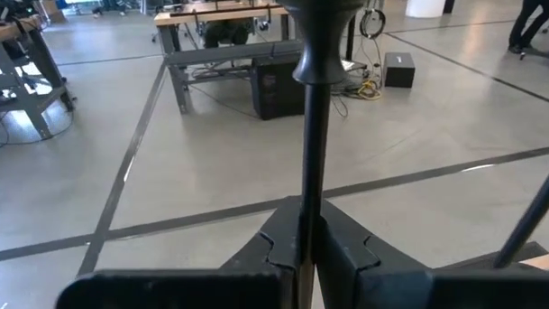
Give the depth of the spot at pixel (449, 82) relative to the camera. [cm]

297.8 cm.

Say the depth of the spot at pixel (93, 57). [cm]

412.4 cm from the camera.

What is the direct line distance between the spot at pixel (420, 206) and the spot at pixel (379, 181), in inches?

The distance is about 11.2 in.

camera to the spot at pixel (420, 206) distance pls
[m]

Depth: 1.622 m.

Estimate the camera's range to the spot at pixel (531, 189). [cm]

It's roughly 167.3 cm from the lens.

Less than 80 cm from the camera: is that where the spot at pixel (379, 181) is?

No

